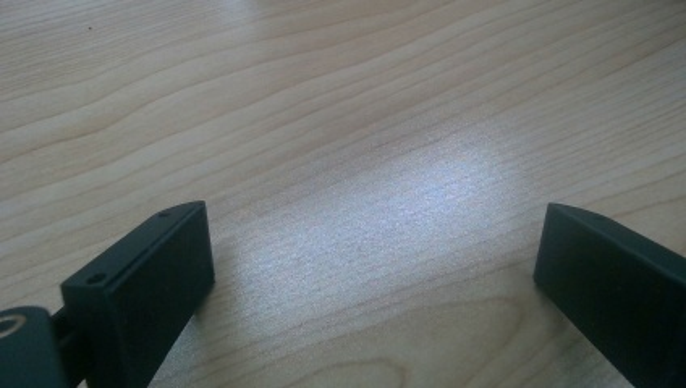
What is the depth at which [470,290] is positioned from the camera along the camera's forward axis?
3.96 inches

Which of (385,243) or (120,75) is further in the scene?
(120,75)

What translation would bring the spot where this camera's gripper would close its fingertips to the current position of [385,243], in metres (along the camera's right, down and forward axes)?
(0.004, 0.008, -0.007)

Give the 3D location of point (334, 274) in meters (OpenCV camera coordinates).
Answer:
(-0.003, 0.023, 0.102)

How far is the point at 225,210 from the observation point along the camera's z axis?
0.364ft

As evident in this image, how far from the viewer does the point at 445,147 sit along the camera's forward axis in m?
0.122

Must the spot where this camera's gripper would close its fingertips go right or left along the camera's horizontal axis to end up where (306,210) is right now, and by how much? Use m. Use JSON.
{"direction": "left", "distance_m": 0.021}

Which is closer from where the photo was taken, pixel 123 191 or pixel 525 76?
pixel 123 191

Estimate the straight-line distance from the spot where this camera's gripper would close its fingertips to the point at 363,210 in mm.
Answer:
4

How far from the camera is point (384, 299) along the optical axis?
9.9 centimetres

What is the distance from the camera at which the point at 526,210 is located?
0.112 meters

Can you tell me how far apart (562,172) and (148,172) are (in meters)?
0.140

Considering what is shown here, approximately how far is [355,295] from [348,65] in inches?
3.51

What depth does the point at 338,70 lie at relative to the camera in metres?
0.138

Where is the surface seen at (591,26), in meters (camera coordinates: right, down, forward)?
(0.108, -0.073, 0.151)

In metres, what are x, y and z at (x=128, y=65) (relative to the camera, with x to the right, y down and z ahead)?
(-0.085, -0.051, 0.139)

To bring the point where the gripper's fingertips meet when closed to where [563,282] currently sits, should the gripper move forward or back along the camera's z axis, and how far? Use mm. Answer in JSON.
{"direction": "back", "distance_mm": 34}

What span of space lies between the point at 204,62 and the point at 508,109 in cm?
11.9

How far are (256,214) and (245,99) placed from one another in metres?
0.048

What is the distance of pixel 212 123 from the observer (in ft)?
0.414

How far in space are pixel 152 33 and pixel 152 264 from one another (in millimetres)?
124

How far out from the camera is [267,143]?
123 millimetres

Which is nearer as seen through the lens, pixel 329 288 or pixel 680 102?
pixel 329 288

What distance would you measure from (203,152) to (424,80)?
0.087 metres

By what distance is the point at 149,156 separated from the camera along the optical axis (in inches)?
4.72
